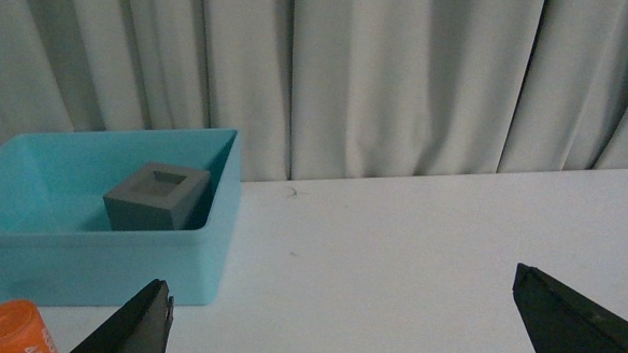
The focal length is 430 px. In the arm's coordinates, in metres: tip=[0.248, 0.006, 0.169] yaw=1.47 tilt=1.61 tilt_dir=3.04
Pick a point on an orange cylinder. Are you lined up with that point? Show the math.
Orange cylinder: pixel (14, 349)
Where the gripper would land if it went straight down: below the image
Error right in the image ≈ -0.224 m
Error up in the image ≈ 0.150 m
Image right, in the arm's axes = (cos(yaw), sin(yaw)) = (cos(1.47), sin(1.47)) = (0.101, 0.995)
Image up, in the arm's axes = (-sin(yaw), cos(yaw)) = (-0.995, 0.101)
Move = error right * image right + error up * image up = -0.224 * (0.101, 0.995) + 0.150 * (-0.995, 0.101) = (-0.172, -0.208) m
Goal = tip + move = (0.248, 0.006) + (-0.172, -0.208) = (0.076, -0.202) m
Distance to move = sqrt((-0.172)^2 + (-0.208)^2) = 0.270 m
Lined up (within 0.02 m)? 0.270 >= 0.02, so no
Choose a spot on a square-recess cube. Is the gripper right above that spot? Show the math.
Square-recess cube: pixel (158, 195)
Where the gripper would land if it went straight down: below the image
Error right in the image ≈ -0.167 m
Error up in the image ≈ 0.357 m
Image right, in the arm's axes = (cos(yaw), sin(yaw)) = (cos(1.47), sin(1.47)) = (0.101, 0.995)
Image up, in the arm's axes = (-sin(yaw), cos(yaw)) = (-0.995, 0.101)
Move = error right * image right + error up * image up = -0.167 * (0.101, 0.995) + 0.357 * (-0.995, 0.101) = (-0.372, -0.130) m
Goal = tip + move = (0.248, 0.006) + (-0.372, -0.130) = (-0.124, -0.124) m
Distance to move = sqrt((-0.372)^2 + (-0.130)^2) = 0.394 m
Lined up (within 0.02 m)? 0.394 >= 0.02, so no
